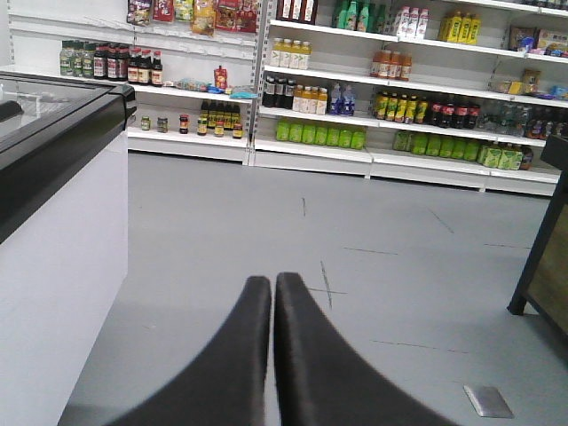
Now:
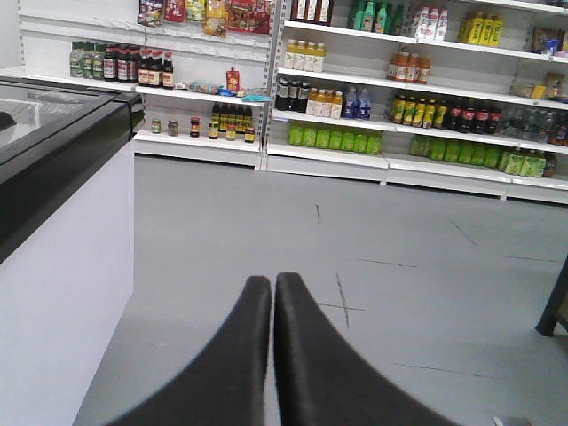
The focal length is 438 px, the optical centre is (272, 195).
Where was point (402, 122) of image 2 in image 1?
[385, 117]
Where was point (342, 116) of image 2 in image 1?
[327, 112]
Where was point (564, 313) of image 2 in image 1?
[532, 293]
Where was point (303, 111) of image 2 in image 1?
[290, 107]
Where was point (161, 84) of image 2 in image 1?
[150, 82]
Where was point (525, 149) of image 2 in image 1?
[503, 143]
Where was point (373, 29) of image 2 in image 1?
[356, 28]
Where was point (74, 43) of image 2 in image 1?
[64, 42]
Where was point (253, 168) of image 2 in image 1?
[241, 163]
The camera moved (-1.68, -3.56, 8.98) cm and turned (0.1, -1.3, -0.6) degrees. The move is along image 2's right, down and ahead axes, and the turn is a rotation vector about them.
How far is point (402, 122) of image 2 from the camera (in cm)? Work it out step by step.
Same point in image 1: (385, 117)
Lens distortion: small
With the camera's turn undone = (385, 117) rotated by (-0.1, 1.3, 0.6) degrees = (396, 119)
Shift in x = 396 − 402 = -6 px, too small to triangulate
Estimated depth ≈ 321.9 cm
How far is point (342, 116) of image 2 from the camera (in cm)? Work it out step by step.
Same point in image 1: (327, 112)
Lens distortion: small
With the camera's turn undone = (327, 112) rotated by (-0.1, 1.3, 0.6) degrees = (338, 113)
Shift in x = 338 − 342 = -4 px, too small to triangulate
Estimated depth ≈ 319.6 cm
